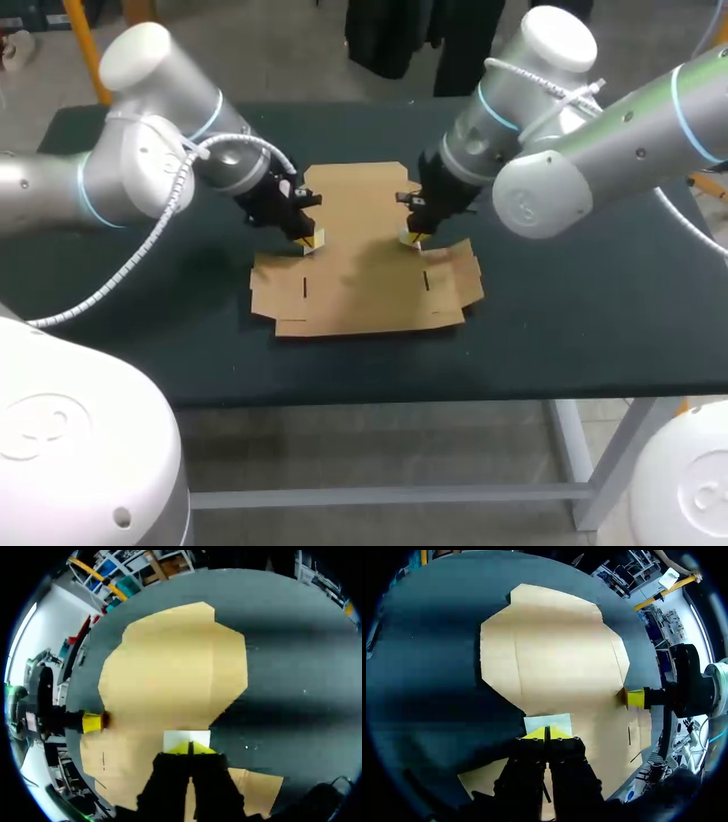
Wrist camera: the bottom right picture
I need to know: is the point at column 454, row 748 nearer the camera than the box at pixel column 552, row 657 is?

yep

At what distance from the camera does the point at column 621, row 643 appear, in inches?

8.5 inches

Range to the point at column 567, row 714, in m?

0.133 metres

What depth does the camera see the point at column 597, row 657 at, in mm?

173 millimetres

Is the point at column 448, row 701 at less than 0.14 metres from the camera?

yep

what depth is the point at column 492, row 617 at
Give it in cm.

11.0 centimetres

